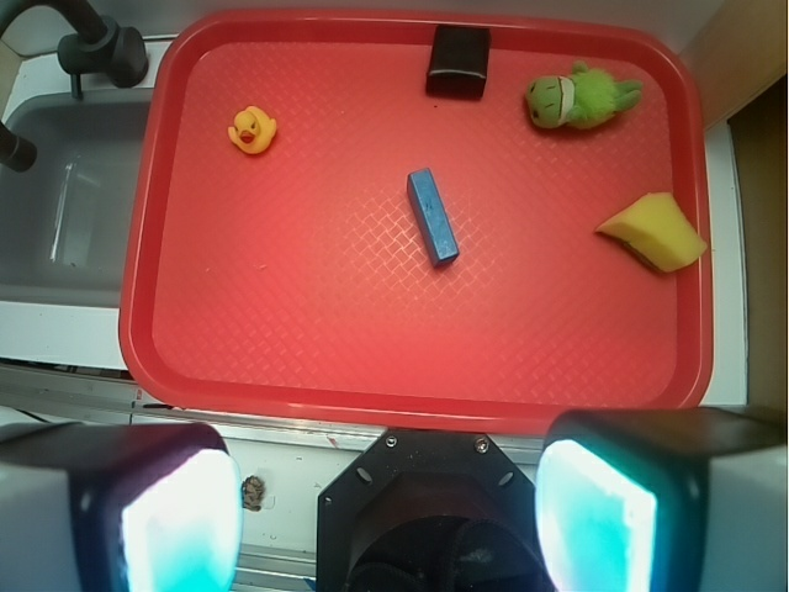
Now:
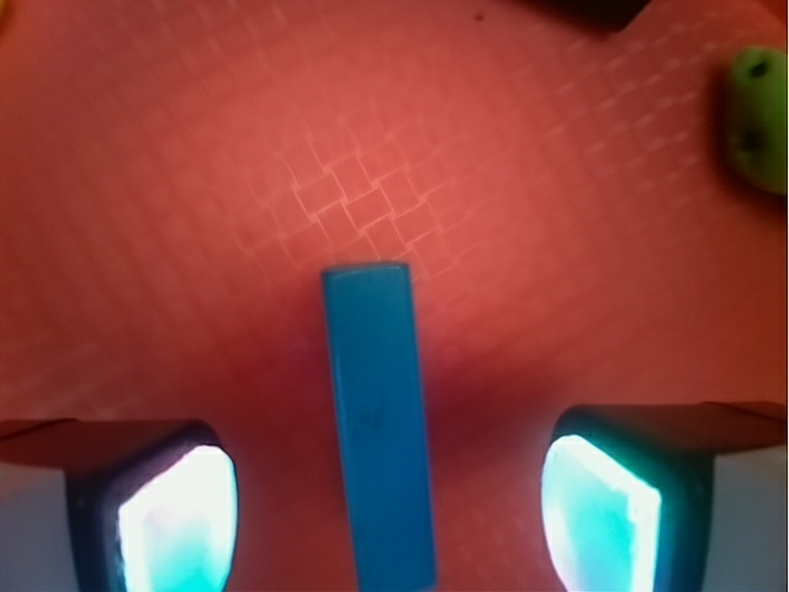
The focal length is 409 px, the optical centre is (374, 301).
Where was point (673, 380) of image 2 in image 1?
[545, 214]
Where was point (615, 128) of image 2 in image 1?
[487, 129]
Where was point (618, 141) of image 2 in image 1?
[489, 133]
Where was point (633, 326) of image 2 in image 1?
[518, 196]
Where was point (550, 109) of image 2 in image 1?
[460, 130]
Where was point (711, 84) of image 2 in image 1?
[525, 100]
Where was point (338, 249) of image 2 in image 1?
[398, 192]
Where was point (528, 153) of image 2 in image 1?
[456, 146]
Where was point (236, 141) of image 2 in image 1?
[358, 166]
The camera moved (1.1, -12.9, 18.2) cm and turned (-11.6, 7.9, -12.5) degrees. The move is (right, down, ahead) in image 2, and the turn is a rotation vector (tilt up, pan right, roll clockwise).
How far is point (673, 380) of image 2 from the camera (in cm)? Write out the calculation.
Match in image 1: (545, 214)
Lens distortion: too large to triangulate
Estimated depth ≈ 12.5 cm
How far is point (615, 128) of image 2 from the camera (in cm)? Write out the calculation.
Match in image 1: (487, 129)
Lens distortion: too large to triangulate
Estimated depth ≈ 11.3 cm
